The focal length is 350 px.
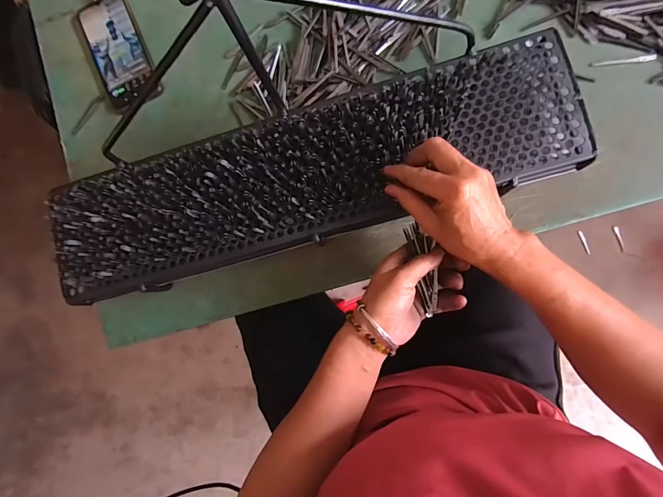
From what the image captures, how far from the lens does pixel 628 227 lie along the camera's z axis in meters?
0.936

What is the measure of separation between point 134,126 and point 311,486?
0.487 metres

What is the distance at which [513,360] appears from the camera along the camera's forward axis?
41.5 centimetres

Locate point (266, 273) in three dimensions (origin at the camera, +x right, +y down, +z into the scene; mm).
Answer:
(-85, 34, 456)

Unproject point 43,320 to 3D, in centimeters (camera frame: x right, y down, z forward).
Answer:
(-102.2, 25.9, 124.4)

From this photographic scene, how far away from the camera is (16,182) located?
1.158 metres

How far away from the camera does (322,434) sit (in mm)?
310

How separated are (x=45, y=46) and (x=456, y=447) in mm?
727

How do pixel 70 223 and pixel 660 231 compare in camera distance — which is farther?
pixel 660 231

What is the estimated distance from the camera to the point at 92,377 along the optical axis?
45.19 inches

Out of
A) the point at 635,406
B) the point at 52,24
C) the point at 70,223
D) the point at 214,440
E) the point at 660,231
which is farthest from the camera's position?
the point at 214,440

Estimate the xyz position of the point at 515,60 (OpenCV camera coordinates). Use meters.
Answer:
(0.192, -0.195, 0.365)

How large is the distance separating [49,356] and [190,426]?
62.6cm

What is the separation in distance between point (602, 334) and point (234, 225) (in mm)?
356

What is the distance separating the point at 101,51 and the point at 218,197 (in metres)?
0.325

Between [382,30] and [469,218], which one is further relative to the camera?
[382,30]

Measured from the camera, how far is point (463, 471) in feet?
0.740

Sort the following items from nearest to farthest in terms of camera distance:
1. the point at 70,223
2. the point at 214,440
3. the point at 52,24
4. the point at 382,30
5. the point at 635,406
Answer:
the point at 635,406 < the point at 70,223 < the point at 382,30 < the point at 52,24 < the point at 214,440

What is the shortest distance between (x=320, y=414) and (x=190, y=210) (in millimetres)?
250

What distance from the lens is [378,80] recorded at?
448 millimetres

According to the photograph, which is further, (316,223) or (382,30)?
(382,30)

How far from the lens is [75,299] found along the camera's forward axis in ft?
1.387

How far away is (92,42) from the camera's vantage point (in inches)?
19.95
